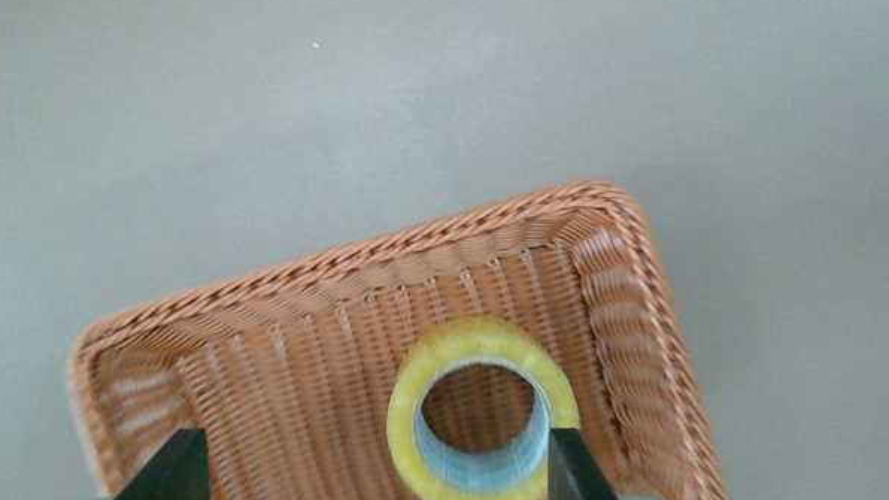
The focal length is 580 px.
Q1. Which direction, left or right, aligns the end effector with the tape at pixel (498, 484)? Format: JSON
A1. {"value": "right"}

